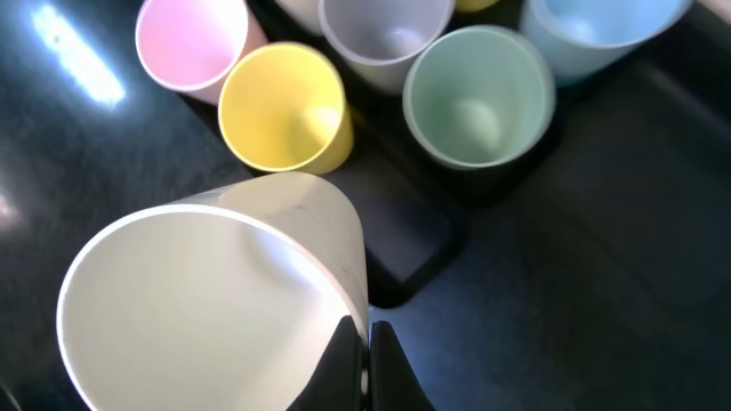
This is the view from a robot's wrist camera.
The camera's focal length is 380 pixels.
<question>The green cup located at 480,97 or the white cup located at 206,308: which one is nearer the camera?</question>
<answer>the white cup</answer>
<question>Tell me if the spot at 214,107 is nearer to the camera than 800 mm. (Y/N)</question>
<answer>Y</answer>
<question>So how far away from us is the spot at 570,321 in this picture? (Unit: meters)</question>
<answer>0.261 m</answer>
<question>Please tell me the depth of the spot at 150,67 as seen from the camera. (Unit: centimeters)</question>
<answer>22.4 cm</answer>
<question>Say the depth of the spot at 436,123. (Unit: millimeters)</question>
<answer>267 mm</answer>
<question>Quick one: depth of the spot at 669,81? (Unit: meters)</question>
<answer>0.253 m</answer>
